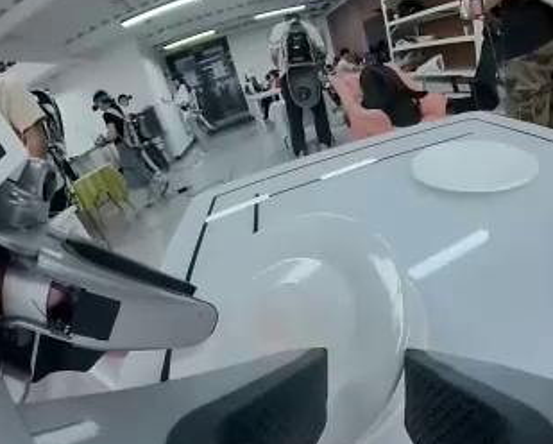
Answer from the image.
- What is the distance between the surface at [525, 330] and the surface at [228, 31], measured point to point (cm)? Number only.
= 680.3
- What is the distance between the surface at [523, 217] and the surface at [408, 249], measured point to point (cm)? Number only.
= 10.7
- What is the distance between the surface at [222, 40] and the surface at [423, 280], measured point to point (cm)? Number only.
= 671.3
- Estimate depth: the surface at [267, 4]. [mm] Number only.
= 4972
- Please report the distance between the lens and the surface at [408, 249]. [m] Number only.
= 0.195
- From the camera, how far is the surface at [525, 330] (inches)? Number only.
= 3.9
